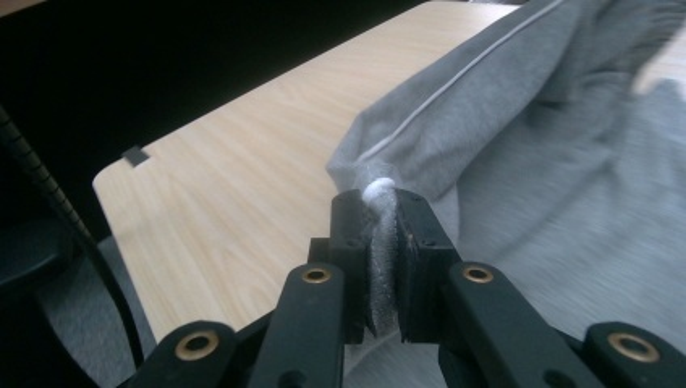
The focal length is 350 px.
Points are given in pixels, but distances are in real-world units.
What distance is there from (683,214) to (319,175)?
24.7 centimetres

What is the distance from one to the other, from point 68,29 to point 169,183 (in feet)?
2.148

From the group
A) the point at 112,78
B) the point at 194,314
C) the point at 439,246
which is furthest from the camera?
the point at 112,78

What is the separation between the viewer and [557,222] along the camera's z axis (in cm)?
22.4

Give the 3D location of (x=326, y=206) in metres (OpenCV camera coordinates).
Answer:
(-0.013, 0.010, 0.282)

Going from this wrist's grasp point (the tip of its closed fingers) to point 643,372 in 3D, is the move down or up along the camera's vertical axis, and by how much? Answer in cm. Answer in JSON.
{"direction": "down", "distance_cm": 1.9}

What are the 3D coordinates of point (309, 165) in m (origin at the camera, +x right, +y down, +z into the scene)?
(-0.030, -0.026, 0.326)

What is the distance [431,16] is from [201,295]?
51.3cm

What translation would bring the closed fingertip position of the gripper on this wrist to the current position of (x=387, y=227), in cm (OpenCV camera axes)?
(0.3, 0.2, -2.0)

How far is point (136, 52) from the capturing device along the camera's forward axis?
30.87 inches

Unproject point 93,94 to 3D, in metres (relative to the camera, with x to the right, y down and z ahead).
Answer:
(-0.579, -0.231, 0.811)

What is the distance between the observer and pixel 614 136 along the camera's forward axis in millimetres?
264

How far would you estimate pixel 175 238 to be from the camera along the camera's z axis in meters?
0.291

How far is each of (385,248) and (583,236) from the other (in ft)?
0.590

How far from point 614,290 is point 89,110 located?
1.014 meters

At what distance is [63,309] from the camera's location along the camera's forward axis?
44.61 inches

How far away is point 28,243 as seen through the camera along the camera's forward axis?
0.317 metres

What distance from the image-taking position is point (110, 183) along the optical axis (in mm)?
377

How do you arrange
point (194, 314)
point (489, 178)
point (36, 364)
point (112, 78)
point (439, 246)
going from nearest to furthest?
1. point (439, 246)
2. point (194, 314)
3. point (489, 178)
4. point (36, 364)
5. point (112, 78)

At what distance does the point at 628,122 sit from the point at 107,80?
37.39 inches

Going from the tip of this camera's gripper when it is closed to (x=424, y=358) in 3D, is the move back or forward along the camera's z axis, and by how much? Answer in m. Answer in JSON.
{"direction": "forward", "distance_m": 0.071}

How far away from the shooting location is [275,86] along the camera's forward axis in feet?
1.547

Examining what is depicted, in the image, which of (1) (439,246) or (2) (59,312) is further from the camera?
(2) (59,312)

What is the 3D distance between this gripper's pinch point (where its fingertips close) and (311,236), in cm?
15.5

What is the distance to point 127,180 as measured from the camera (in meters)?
0.376

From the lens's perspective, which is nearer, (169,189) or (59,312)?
(169,189)

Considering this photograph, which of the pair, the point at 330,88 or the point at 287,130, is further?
the point at 330,88
